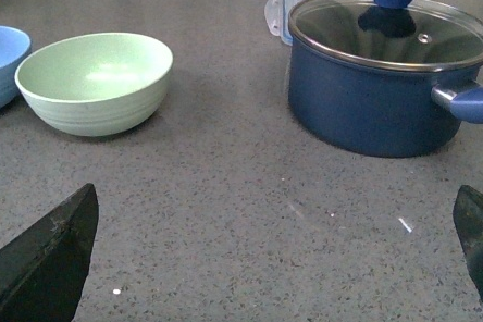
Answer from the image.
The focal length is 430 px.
Input: With the gripper at the image centre, which of its sides is less likely to bump the long handle @ [472, 103], left or right?
Output: left
Input: Turning the image 90 degrees clockwise, in which half would the glossy pale mint-green round bowl @ [93, 85] land, bottom or top?
Output: top
